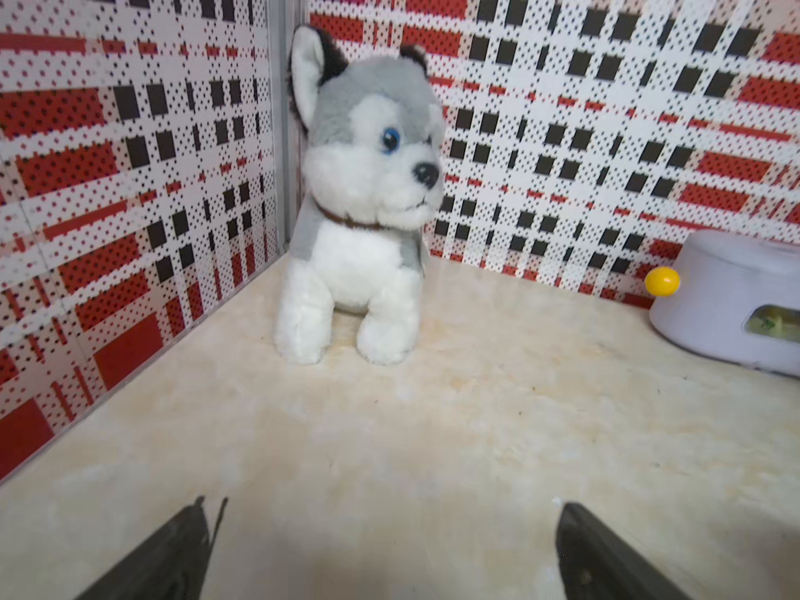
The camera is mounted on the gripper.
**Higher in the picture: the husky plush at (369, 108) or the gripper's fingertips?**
The husky plush at (369, 108).

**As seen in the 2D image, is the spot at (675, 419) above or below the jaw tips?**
Above.

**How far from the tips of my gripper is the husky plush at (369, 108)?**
Approx. 21.7 cm.

